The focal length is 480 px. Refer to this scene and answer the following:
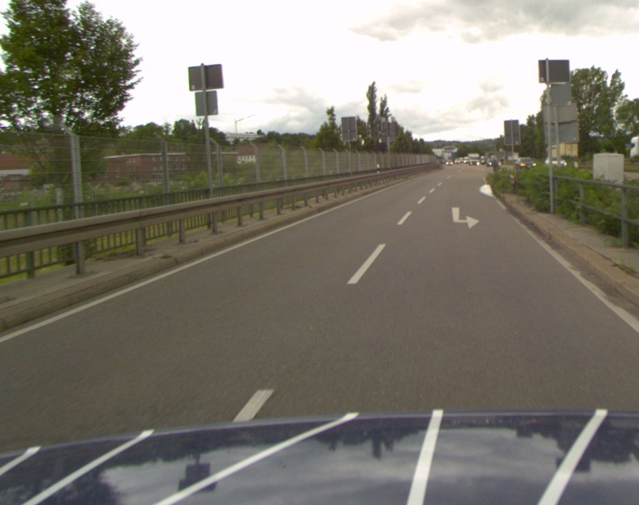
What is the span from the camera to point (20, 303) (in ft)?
24.1

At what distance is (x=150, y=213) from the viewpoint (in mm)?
10754

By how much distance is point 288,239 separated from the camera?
12.0 m

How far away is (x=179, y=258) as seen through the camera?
32.3 feet

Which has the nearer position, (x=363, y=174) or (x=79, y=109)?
(x=79, y=109)

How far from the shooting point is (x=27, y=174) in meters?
8.30

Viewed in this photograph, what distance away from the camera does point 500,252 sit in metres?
8.74

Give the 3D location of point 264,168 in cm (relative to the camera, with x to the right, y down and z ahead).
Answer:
(-165, -283, 1669)

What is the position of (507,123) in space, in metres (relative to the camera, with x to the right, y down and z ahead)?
(9.75, -6.57, 23.12)

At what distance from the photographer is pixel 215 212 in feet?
37.9

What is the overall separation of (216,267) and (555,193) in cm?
802

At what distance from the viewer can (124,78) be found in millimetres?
9913

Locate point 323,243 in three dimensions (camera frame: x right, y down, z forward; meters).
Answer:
(0.20, -0.23, 11.12)

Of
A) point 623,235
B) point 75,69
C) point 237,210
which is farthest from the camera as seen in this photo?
point 237,210

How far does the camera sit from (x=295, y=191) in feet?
53.9

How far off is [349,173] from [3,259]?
21.8 m

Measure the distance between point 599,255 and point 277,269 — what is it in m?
5.34

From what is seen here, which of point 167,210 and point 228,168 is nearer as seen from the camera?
point 167,210

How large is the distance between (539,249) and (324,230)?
5.90 metres

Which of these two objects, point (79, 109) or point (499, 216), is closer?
point (79, 109)

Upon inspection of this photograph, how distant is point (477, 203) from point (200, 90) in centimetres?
1089

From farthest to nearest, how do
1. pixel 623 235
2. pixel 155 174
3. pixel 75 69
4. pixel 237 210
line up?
pixel 237 210 → pixel 155 174 → pixel 75 69 → pixel 623 235

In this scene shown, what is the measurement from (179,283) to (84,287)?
3.88 ft
